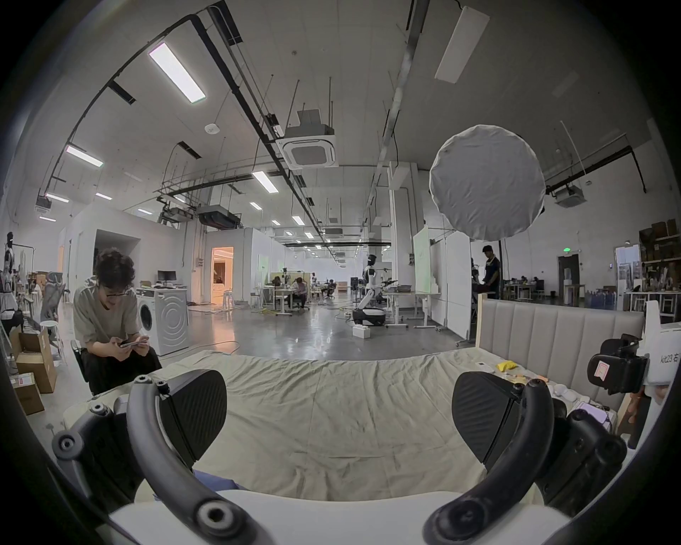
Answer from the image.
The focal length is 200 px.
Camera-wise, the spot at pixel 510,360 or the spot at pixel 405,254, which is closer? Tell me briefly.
The spot at pixel 510,360 is closer to the camera.
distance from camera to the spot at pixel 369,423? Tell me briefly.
About 0.57 m from the camera.
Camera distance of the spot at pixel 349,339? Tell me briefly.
Roughly 3.32 m.
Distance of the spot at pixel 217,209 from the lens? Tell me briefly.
Somewhere near 5.96 m.
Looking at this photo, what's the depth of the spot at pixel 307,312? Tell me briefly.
The depth is 6.22 m.
